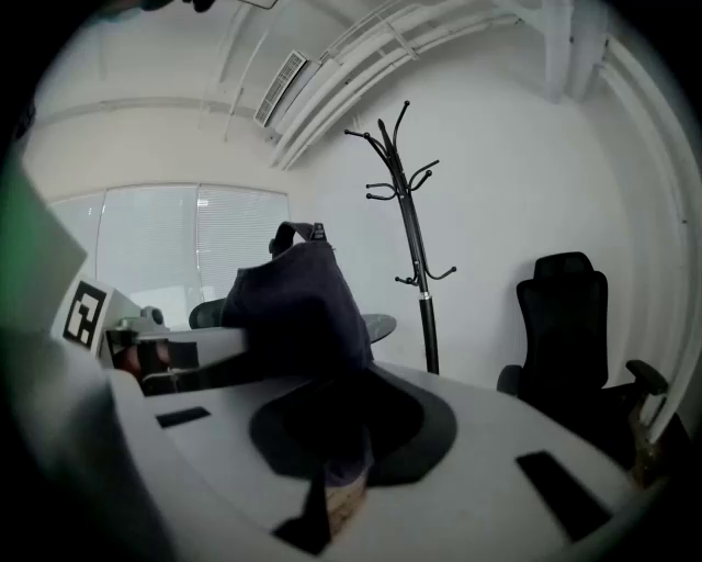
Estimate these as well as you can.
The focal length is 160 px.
So which is further, the surface at <436, 228> or the surface at <375, 274>? -> The surface at <375, 274>
Where in the image do you see the coat rack, and how far from the camera (in centimetres)? -> <411, 233>, 55.7 centimetres
